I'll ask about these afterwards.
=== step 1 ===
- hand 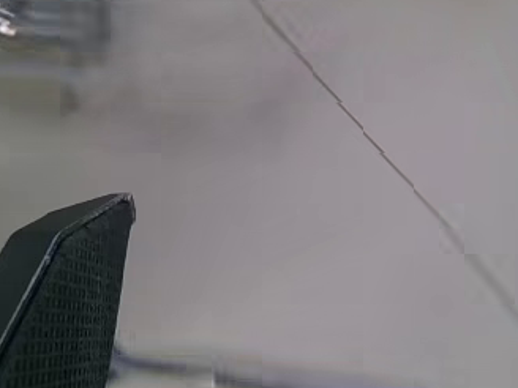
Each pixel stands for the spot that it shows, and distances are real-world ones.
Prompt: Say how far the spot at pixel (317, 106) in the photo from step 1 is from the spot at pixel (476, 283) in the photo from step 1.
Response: Just about 11.4 cm.

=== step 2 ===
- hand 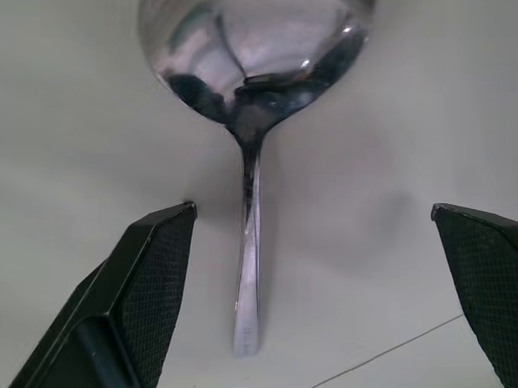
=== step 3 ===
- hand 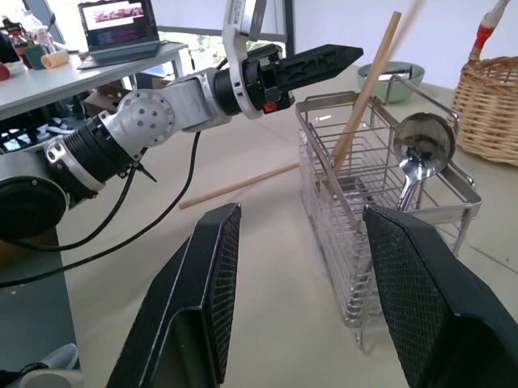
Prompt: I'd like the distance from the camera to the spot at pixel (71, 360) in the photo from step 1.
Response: Looks like 7.5 cm.

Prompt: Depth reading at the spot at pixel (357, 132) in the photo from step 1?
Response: 31.8 cm or so.

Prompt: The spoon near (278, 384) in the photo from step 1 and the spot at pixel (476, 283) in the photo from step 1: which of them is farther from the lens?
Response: The spot at pixel (476, 283) in the photo from step 1, it's more distant.

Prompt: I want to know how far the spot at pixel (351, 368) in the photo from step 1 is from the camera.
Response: The depth is 23.1 cm.

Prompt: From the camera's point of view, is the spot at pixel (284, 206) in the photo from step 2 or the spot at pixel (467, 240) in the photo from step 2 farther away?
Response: The spot at pixel (284, 206) in the photo from step 2, I'd say.

